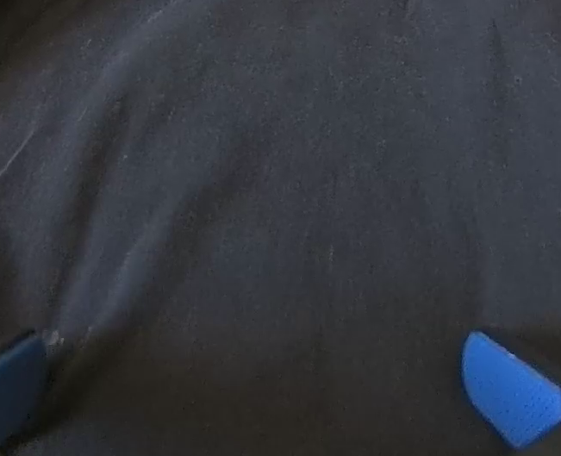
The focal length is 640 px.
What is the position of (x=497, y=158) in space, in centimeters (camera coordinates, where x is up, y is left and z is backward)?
(2.1, -6.7, -18.8)

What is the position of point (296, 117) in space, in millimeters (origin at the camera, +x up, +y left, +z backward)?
(34, -5, -198)

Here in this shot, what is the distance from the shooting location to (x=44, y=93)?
205 mm

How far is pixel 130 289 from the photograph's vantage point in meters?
0.159

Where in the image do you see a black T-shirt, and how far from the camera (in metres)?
(327, 77), 0.211 metres

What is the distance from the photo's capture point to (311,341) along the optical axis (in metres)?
0.152

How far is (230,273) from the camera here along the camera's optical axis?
163 mm

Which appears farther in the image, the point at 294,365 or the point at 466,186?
the point at 466,186

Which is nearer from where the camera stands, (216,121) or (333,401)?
(333,401)

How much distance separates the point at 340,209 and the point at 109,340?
72 mm

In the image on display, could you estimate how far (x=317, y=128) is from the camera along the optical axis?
0.196 meters

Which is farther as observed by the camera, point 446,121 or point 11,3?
point 11,3

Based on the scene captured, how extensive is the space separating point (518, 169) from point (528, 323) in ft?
0.176

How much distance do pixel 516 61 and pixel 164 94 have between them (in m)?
0.126

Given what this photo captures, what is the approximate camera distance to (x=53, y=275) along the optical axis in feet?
0.525

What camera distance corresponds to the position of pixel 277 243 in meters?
0.170

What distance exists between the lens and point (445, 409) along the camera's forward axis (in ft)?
0.460
